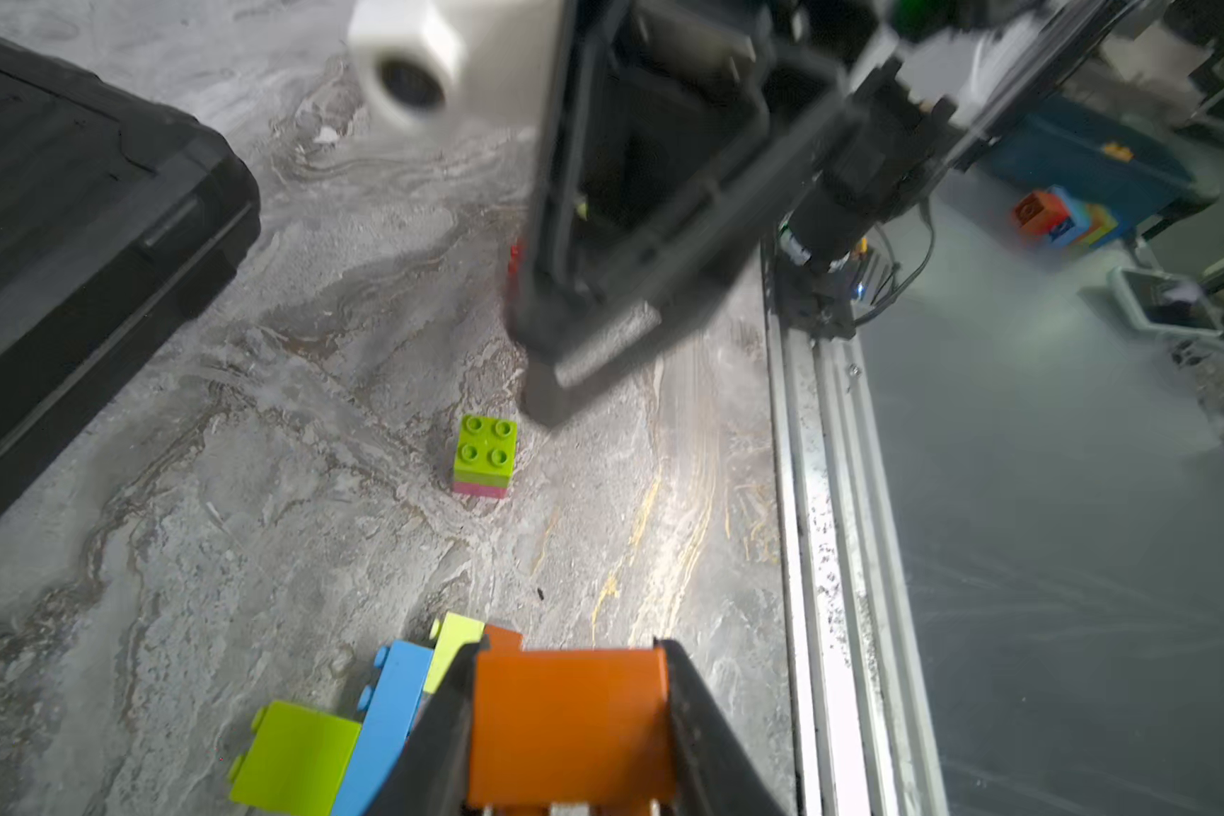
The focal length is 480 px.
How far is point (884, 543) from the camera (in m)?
0.34
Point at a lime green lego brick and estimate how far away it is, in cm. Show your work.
Location: (285, 776)
Opposite edges: (250, 748), (343, 775)
Size in the image = sqrt((343 - 250)^2 + (775 - 748)^2) = 97 px
True size ≈ 3.8 cm
Distance = focal length * true size / size in the image = 480 * 3.8 / 97 = 18.8 cm
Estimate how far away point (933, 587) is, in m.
0.33
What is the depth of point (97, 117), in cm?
25.1
